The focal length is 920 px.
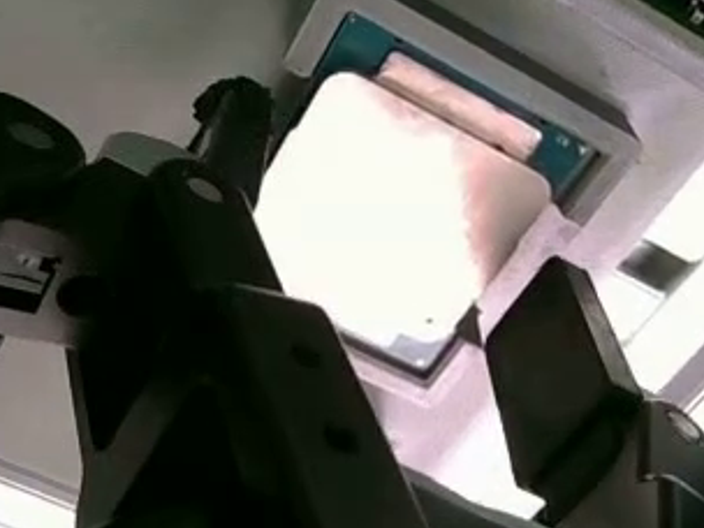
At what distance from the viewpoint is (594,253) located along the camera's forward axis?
174mm

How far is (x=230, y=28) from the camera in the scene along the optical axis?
0.153 metres

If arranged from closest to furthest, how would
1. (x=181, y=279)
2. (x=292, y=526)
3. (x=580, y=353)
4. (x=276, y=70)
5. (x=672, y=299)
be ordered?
(x=292, y=526) → (x=181, y=279) → (x=580, y=353) → (x=276, y=70) → (x=672, y=299)

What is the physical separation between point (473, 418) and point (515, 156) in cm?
6.9

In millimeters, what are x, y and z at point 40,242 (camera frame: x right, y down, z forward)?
(-36, -3, 106)

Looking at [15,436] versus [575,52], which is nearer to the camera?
[575,52]

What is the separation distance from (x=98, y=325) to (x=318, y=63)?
5.5cm

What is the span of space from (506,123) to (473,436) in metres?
0.081

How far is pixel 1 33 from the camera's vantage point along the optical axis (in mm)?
154

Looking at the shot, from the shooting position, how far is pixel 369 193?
152 millimetres

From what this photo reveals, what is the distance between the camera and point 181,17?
15.2cm

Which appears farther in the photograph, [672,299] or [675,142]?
[672,299]

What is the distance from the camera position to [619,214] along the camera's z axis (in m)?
0.169

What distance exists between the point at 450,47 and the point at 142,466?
8.0 centimetres

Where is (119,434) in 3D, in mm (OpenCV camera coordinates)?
(-28, 20, 109)

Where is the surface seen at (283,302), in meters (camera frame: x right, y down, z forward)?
(-0.007, 0.004, 0.098)

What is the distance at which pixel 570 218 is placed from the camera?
0.514 feet

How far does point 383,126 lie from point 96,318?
0.056 m

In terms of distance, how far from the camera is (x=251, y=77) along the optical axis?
0.516 ft

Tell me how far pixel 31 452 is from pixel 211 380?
13.2 cm

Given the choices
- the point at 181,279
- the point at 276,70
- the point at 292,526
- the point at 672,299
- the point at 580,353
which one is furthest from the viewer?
the point at 672,299

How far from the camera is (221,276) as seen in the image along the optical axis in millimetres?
101

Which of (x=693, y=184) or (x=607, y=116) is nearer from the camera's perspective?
(x=607, y=116)
